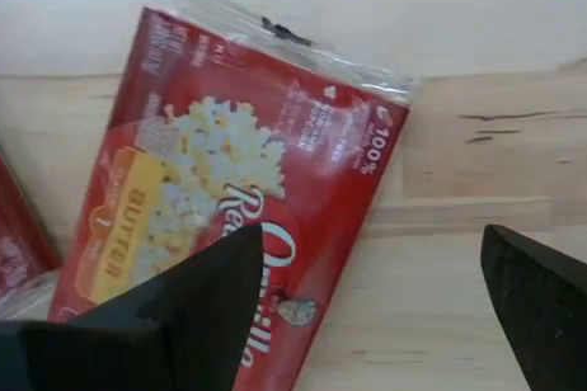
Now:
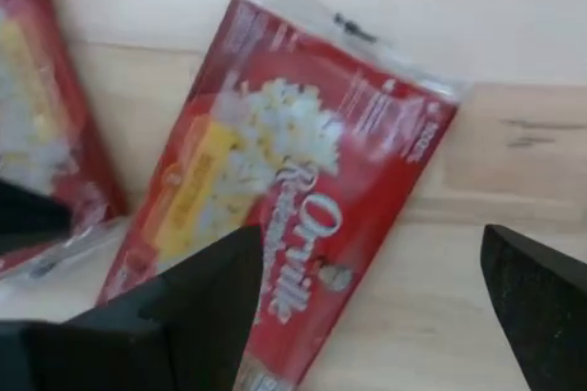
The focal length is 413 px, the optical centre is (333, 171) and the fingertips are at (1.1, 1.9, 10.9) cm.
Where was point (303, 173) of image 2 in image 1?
[247, 200]
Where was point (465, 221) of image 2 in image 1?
[433, 230]
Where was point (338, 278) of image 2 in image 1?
[300, 311]
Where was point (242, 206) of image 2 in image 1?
[183, 244]
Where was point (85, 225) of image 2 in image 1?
[6, 287]
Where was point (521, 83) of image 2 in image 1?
[473, 73]
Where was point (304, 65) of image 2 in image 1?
[233, 79]
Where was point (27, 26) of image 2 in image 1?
out of view
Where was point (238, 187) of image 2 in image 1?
[176, 223]
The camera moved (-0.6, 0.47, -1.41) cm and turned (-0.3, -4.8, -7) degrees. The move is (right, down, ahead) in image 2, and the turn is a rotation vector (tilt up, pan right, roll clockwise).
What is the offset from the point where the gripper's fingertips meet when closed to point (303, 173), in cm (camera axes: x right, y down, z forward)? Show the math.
Same point in image 1: (247, 200)
Lens distortion: small
Without the rotation = (247, 200) rotated by (0.3, 4.8, 7) degrees = (280, 189)
Shift in x = 280 - 303 = -23 px
Pixels from centre = 280 - 333 = -53 px
Depth = (focal length * move right - pixels from centre * move ahead) / shift = (413 * (-0.6) - (-53) * (-1.41)) / (-23) = (-247.8 - 74.73) / (-23) = -322.53 / (-23) = 14.0 cm
Right of the camera = (x - centre x) * depth / focal length = (303 - 333) * 14.0 / 413 = -1.0 cm
Down from the camera = (y - centre y) * depth / focal length = (173 - 171) * 14.0 / 413 = 0.1 cm
From the fingertips = (right, down, depth) - fingertips = (-1.0, 0.1, 14.0) - (1.1, 1.9, 10.9) = (-2.1, -1.8, 3.1) cm
Would the fingertips close on that exact spot? no
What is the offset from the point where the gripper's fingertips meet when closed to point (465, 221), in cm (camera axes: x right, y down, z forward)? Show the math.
Same point in image 1: (433, 230)
Lens distortion: small
Without the rotation = (433, 230) rotated by (0.3, 4.8, 7) degrees = (462, 243)
Shift in y = 243 - 221 = 22 px
Pixels from centre = 243 - 171 = 72 px
Depth = (focal length * move down - pixels from centre * move ahead) / shift = (413 * 0.47 - 72 * (-1.41)) / 22 = (194.11 - (-101.52)) / 22 = 295.63 / 22 = 13.4 cm
Right of the camera = (x - centre x) * depth / focal length = (465 - 333) * 13.4 / 413 = 4.3 cm
Down from the camera = (y - centre y) * depth / focal length = (221 - 171) * 13.4 / 413 = 1.6 cm
From the fingertips = (right, down, depth) - fingertips = (4.3, 1.6, 13.4) - (1.1, 1.9, 10.9) = (3.2, -0.3, 2.5) cm
Would the fingertips close on that exact spot? no
